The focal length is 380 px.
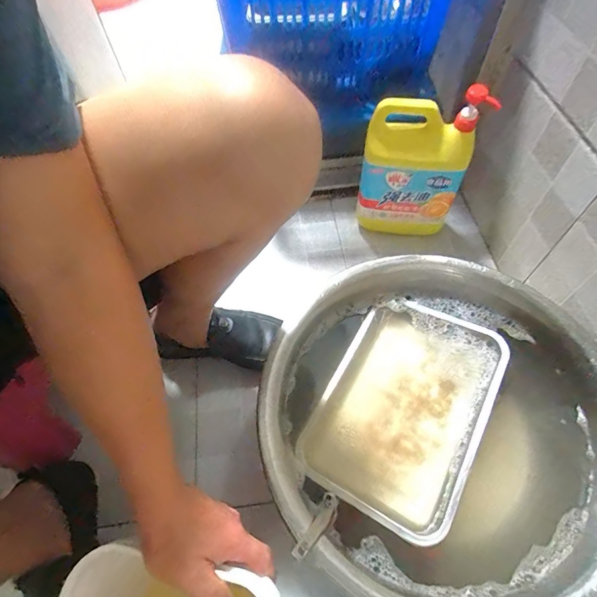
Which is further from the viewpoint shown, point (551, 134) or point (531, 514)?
point (551, 134)

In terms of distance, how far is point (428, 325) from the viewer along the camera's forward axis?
597mm

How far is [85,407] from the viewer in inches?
12.44

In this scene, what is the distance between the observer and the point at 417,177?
674 mm

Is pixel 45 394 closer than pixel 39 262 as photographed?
No

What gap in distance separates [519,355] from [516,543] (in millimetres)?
256

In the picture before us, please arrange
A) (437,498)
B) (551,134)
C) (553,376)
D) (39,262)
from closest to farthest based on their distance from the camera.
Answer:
(39,262) < (437,498) < (553,376) < (551,134)

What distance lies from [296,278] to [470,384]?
43.6cm

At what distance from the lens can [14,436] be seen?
0.56 m

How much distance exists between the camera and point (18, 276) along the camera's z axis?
0.909ft

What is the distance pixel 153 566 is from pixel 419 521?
31.9cm

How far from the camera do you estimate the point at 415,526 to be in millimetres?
466

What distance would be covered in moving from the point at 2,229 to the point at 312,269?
606 millimetres

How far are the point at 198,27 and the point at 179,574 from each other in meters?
2.00

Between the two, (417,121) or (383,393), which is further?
(417,121)

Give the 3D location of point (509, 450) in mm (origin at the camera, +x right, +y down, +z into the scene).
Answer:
(312, 225, 560)

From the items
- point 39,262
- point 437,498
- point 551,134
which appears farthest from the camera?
point 551,134

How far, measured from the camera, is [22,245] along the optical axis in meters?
0.27

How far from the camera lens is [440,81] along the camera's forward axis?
104.8 cm

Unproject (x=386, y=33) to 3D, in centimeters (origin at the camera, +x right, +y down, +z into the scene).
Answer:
(16.0, -48.3, 69.0)

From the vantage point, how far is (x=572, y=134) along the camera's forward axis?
563 millimetres

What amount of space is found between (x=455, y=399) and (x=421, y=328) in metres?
0.12

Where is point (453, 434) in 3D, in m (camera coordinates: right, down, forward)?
(0.215, 0.189, 0.526)
